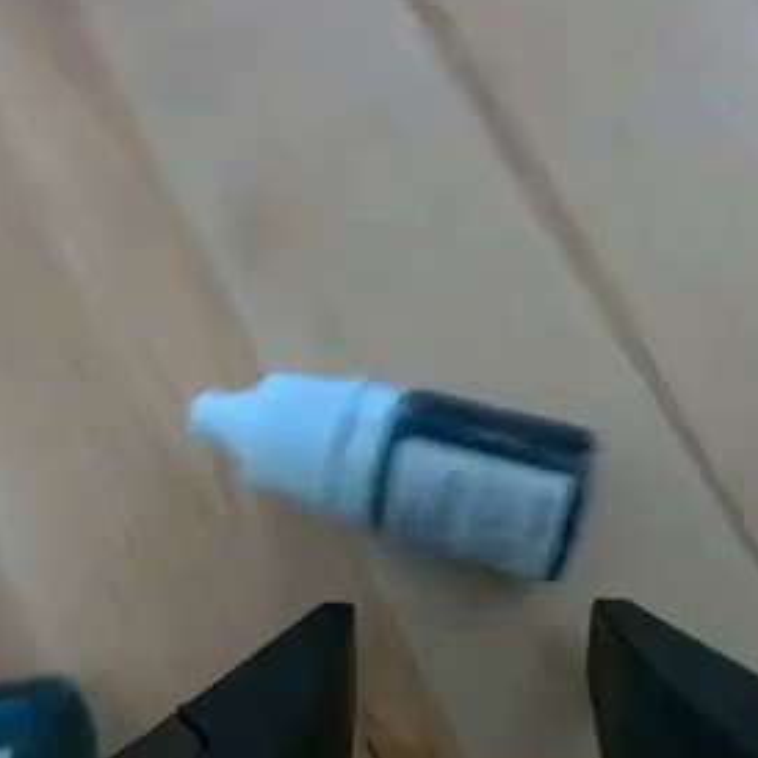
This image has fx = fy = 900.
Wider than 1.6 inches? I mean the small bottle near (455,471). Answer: No
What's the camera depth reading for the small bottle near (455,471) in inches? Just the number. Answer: 4.0
